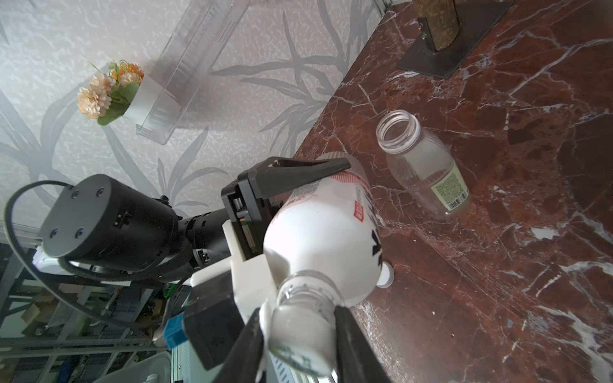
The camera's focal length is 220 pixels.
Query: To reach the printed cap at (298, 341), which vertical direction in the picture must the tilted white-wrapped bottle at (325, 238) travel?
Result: down
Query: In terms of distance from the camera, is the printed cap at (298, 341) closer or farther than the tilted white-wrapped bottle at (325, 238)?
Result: closer
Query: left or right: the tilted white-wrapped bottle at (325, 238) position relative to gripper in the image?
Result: right
